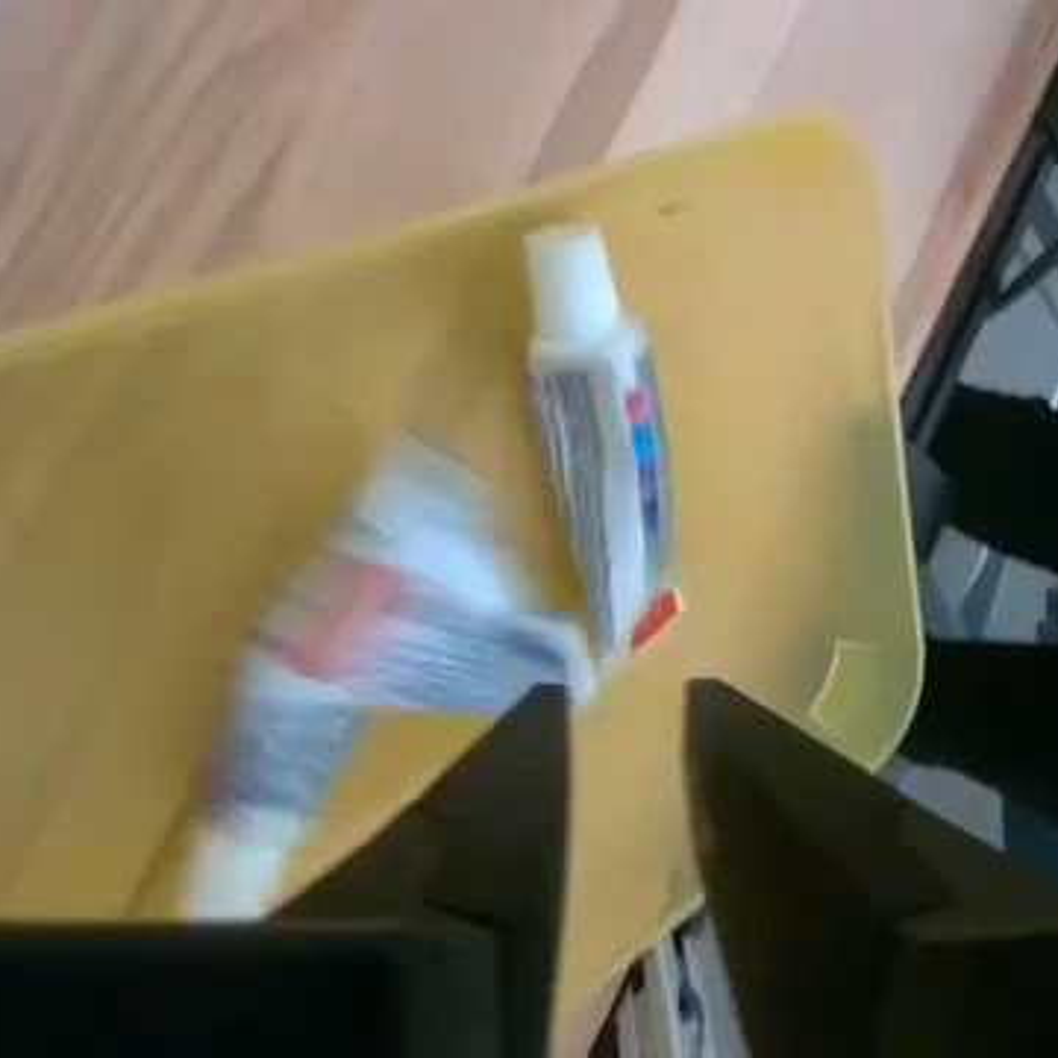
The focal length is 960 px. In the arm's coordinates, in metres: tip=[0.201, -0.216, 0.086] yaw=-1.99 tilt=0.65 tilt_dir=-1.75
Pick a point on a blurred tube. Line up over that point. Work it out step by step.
Blurred tube: at (336, 662)
Spot straight below the gripper: (303, 556)
Gap right in the image: about 0.001 m
Gap up in the image: about -0.019 m
Image right, in the arm's axes = (cos(yaw), sin(yaw)) = (cos(-1.99), sin(-1.99)) = (-0.407, -0.913)
Image up, in the arm's axes = (-sin(yaw), cos(yaw)) = (0.913, -0.407)
Move = gap right * image right + gap up * image up = 0.001 * (-0.407, -0.913) + (-0.019) * (0.913, -0.407) = (-0.018, 0.007) m
New position = tip + move = (0.201, -0.216) + (-0.018, 0.007) = (0.183, -0.209) m
Length of the move = sqrt((-0.018)^2 + 0.007^2) = 0.019 m
Lined up to begin with (within 0.02 m)? 0.019 < 0.02, so yes
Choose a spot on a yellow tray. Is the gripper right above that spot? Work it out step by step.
Yellow tray: at (780, 265)
Spot straight below the gripper: (303, 556)
Gap right in the image: about 0.132 m
Gap up in the image: about 0.060 m
Image right, in the arm's axes = (cos(yaw), sin(yaw)) = (cos(-1.99), sin(-1.99)) = (-0.407, -0.913)
Image up, in the arm's axes = (-sin(yaw), cos(yaw)) = (0.913, -0.407)
Move = gap right * image right + gap up * image up = 0.132 * (-0.407, -0.913) + 0.060 * (0.913, -0.407) = (0.001, -0.145) m
New position = tip + move = (0.201, -0.216) + (0.001, -0.145) = (0.202, -0.361) m
Length of the move = sqrt(0.001^2 + (-0.145)^2) = 0.145 m
Lined up (within 0.02 m)? 0.145 >= 0.02, so no
